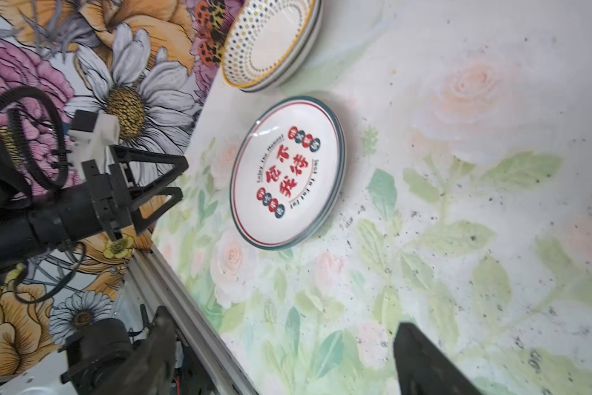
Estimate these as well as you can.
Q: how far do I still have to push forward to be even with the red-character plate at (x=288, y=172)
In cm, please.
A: ~29.3 centimetres.
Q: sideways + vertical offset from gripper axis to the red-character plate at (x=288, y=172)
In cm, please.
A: 0.8 centimetres to the right; 8.7 centimetres down.
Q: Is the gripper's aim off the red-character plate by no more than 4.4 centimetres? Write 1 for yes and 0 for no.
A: 0
